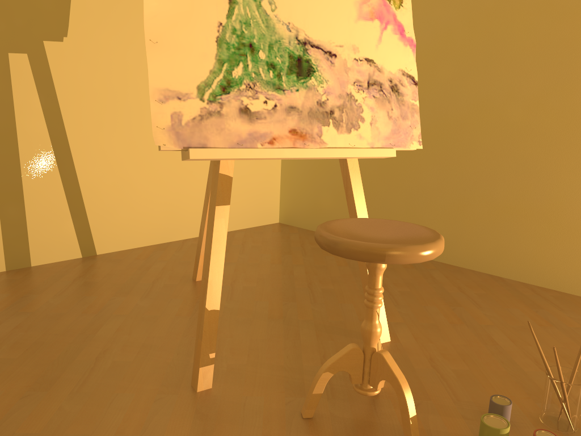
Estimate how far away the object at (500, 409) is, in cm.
147.0
